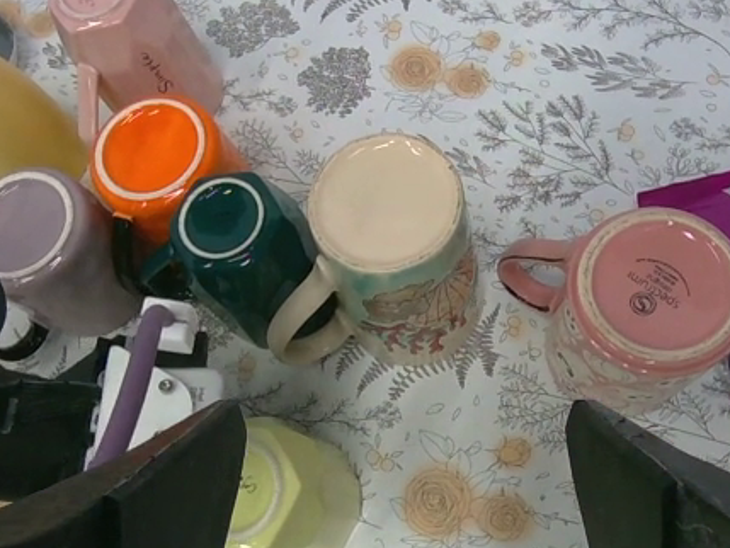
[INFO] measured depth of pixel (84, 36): 432 mm
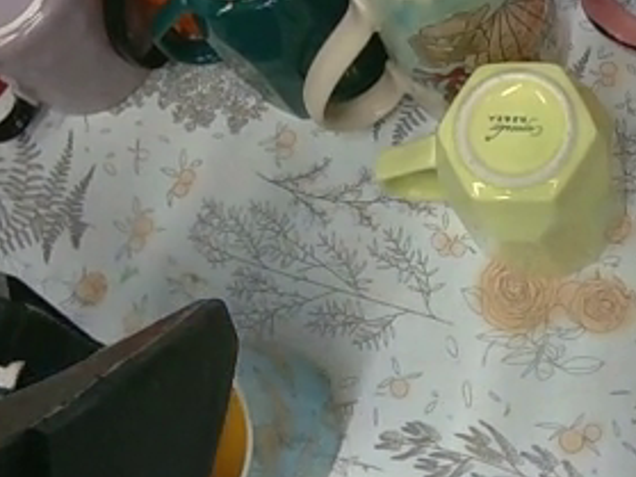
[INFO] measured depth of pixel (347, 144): 487 mm
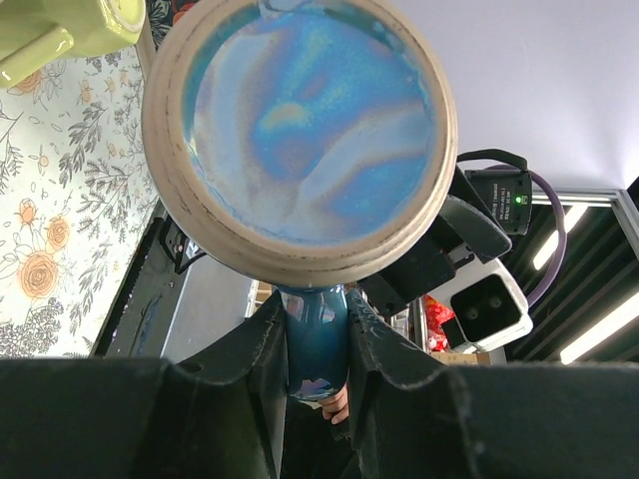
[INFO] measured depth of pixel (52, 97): 337 mm
